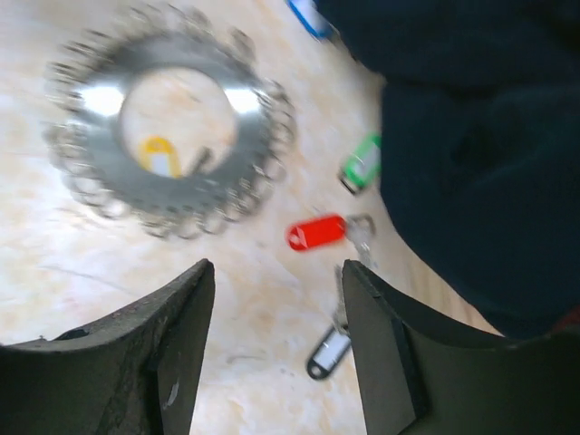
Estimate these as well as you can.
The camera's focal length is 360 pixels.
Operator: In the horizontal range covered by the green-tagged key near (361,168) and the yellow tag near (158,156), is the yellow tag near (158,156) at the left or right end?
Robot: left
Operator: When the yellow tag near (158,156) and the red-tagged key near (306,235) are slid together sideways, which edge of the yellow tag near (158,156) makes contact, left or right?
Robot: right
